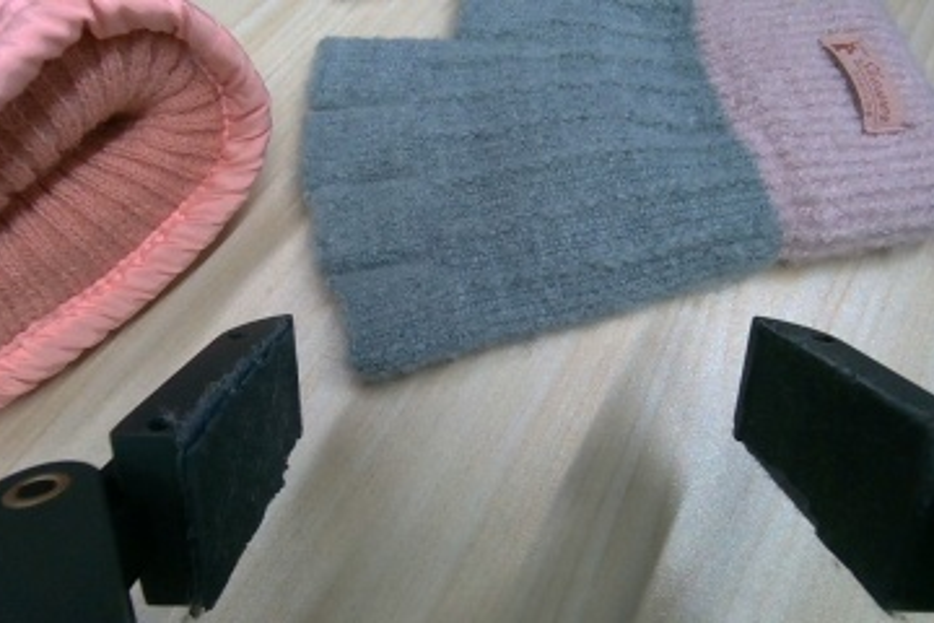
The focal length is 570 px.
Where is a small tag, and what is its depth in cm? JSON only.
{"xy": [865, 68], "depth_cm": 14.8}
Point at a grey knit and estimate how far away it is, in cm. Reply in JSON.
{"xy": [535, 195], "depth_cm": 13.1}
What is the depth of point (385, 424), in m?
0.116
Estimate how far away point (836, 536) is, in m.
0.075
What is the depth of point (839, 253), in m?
0.137
